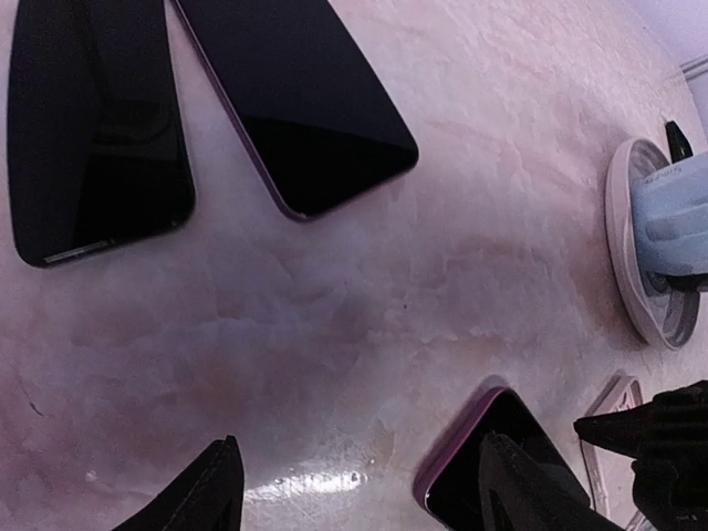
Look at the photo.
Which of the white dish at 621,241 and the spot at 104,447 is at the greater distance from the camera?
The white dish at 621,241.

The spot at 117,107 or the spot at 576,211: which one is farther away from the camera?
The spot at 576,211.

Am I right that the spot at 164,323 is closer to the camera than the spot at 590,250, or not?
Yes.

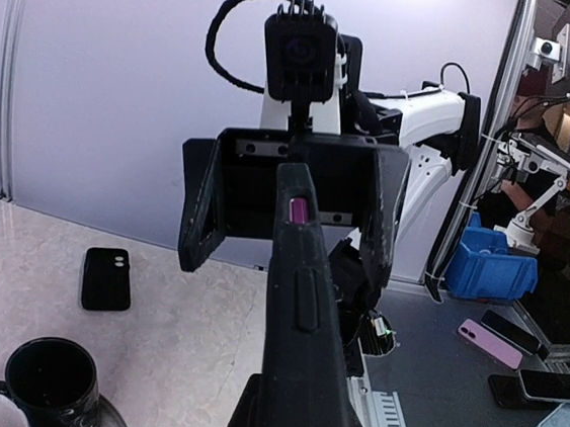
Which of the black mug at 52,382 and the blue bin at 489,261 is at the greater distance from the camera?
The blue bin.

The spot at 449,255 or the spot at 359,172: which one is farther away from the camera?
The spot at 449,255.

Am I right that the spot at 76,348 is closer to the camera than the spot at 433,74, or not?
Yes.

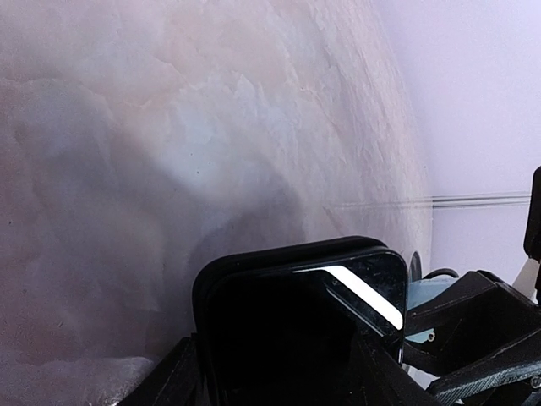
Which of the spot at 343,105 and the phone case at 270,256 is at the greater distance from the camera?
The spot at 343,105.

The spot at 386,216 or the spot at 408,204: which one is farther away from the camera?
The spot at 408,204.

Am I right that the spot at 84,18 is closer to the camera than the spot at 314,247, or not?
Yes.

